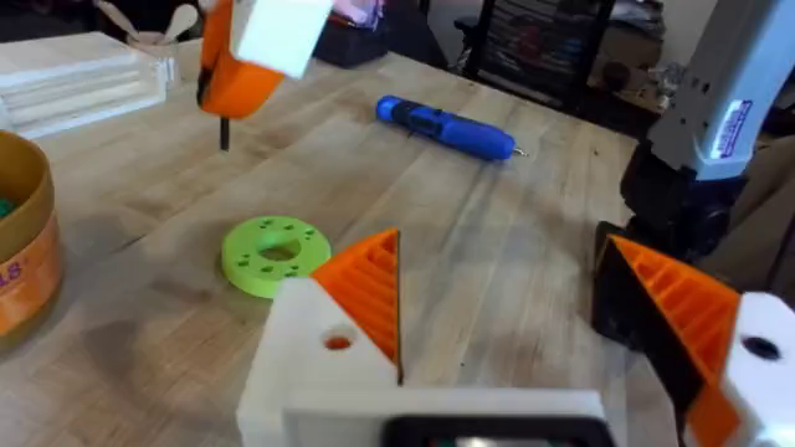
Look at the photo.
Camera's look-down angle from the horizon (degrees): 35
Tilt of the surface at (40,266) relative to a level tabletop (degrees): 83
